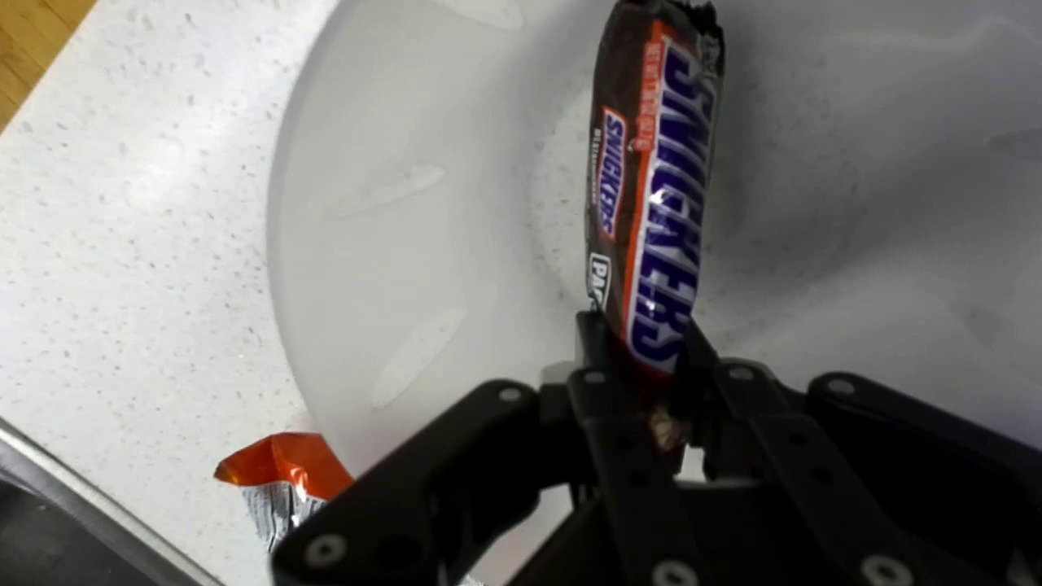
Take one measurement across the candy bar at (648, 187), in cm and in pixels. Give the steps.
Real size ≈ 3.0 cm
Opposite edges: (587, 180), (705, 194)
Apparent size = √((705 − 587)² + (194 − 180)²) = 119 px
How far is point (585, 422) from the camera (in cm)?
10.3
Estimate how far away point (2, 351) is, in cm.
28.8
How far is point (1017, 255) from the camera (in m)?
0.190
